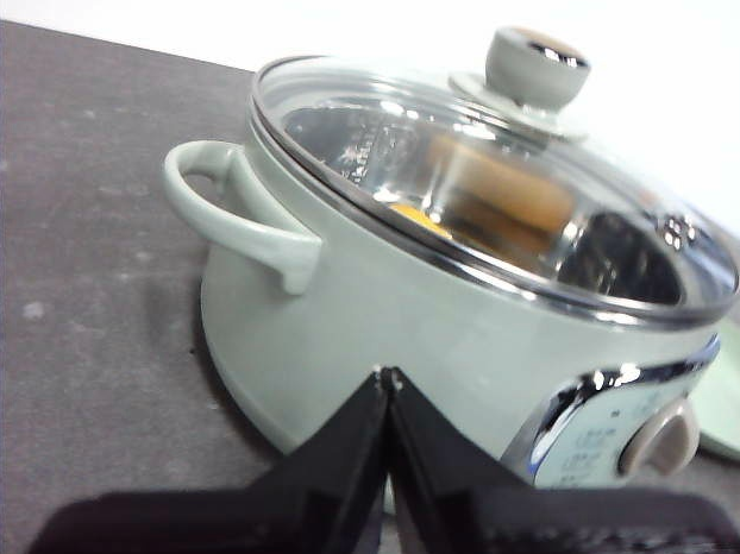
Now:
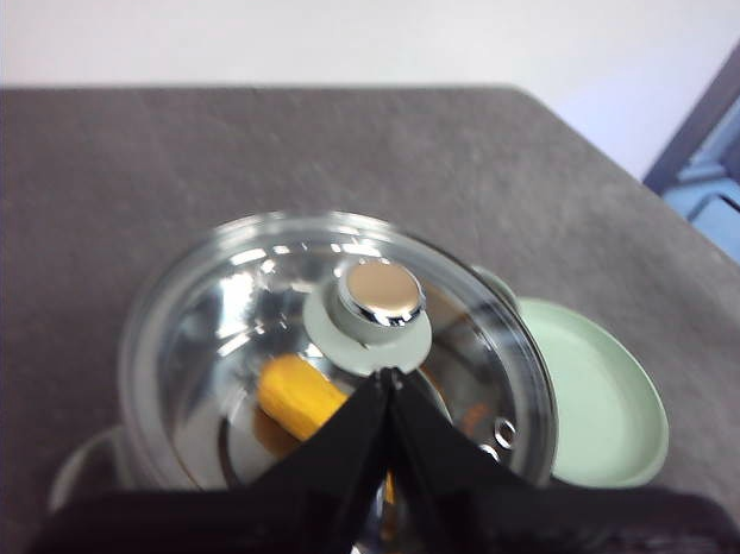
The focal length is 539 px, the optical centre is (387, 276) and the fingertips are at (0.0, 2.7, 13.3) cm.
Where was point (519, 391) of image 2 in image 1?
[689, 280]
